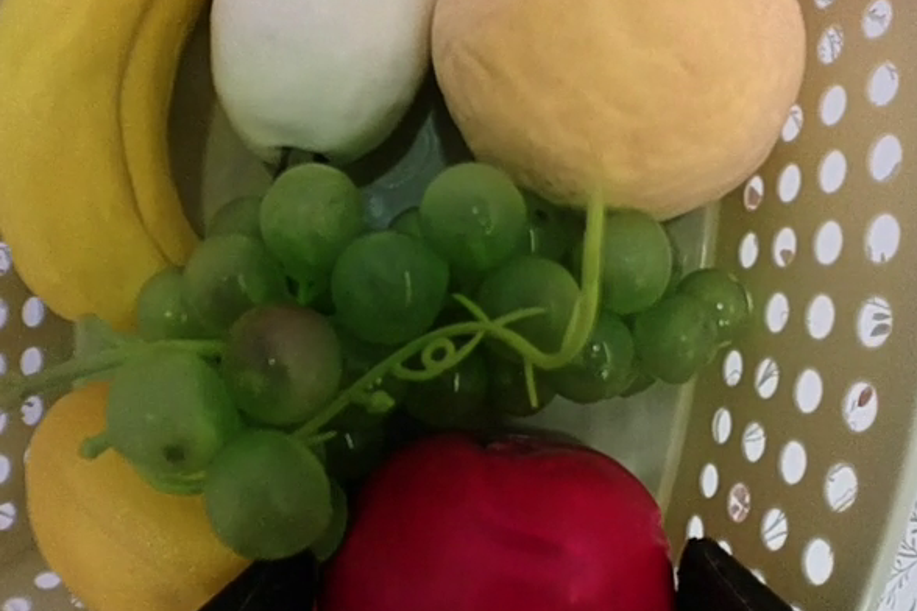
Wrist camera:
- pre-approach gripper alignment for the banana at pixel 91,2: Left: 8.0cm / up: 10.9cm
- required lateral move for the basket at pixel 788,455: Right
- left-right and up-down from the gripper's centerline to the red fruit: Right: 0.1cm / up: 2.0cm
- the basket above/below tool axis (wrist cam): Up: 1.8cm
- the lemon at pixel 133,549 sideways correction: Left: 7.1cm
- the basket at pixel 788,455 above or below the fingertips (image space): Above
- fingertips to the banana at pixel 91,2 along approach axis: 2.8cm
